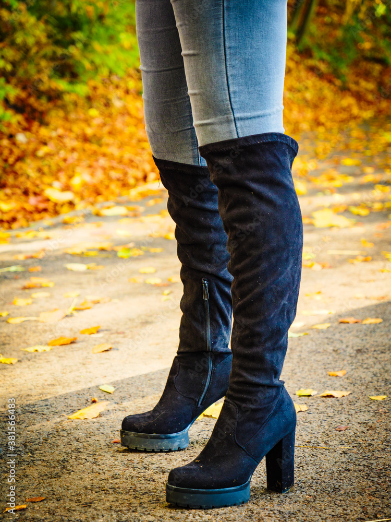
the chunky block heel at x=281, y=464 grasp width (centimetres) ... 4.8
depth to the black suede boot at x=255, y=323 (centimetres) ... 123.7
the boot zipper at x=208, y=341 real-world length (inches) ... 9.2
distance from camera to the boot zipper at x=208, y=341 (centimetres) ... 143.5
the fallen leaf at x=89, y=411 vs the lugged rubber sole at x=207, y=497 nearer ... lugged rubber sole
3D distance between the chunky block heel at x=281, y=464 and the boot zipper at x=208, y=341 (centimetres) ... 27.6
